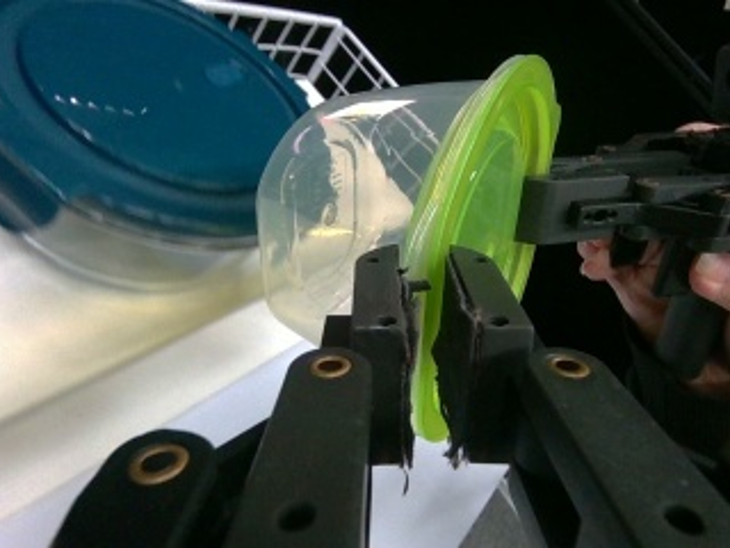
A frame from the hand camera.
(1) How much larger is the depth of the point at (571, 76) than that of the blue-lidded container at (106, 126), in mm? Digits only.
Solution: 889
(2) Which has more distance from the camera: the point at (108, 416) or the point at (655, 327)?
Solution: point at (108, 416)
(3) Next, the distance between the point at (108, 416) and the point at (576, 181). In mm, please. Digits only.
Solution: 346
(4) How far is the point at (676, 113) from me, looking through this camera, in mm? Digits only.
Solution: 965
(5) how far is the point at (128, 122) from the blue-lidded container at (106, 126) in real life
In mm, please. Digits only.
Solution: 10
(6) Give an estimate of the distance between the point at (655, 327) and the point at (571, 76). In mm, please. Digits only.
Solution: 971
(7) Find the real distance, not the image one, between the point at (434, 195) and the point at (676, 113). In mm, please. Digits only.
Solution: 1089
